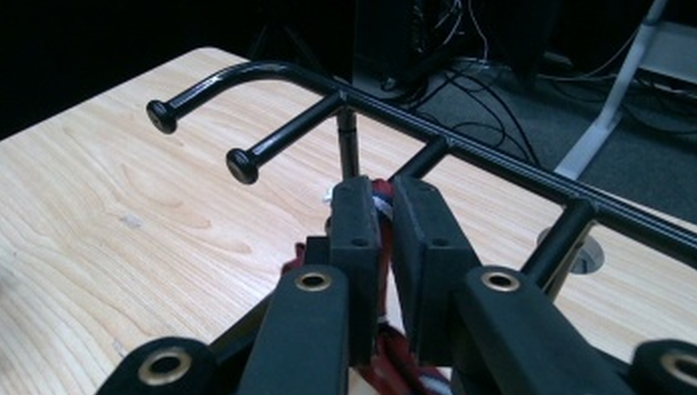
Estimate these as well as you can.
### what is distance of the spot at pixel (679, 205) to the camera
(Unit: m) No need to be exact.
It's roughly 1.26 m from the lens.

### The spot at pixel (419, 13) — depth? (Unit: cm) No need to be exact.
It's about 165 cm away.

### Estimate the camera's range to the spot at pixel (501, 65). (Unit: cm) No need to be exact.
Roughly 182 cm.

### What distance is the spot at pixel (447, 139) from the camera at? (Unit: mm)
Close to 137 mm.

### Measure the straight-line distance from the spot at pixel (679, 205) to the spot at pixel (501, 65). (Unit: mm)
About 864 mm, straight-line.

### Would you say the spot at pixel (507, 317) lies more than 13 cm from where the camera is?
No

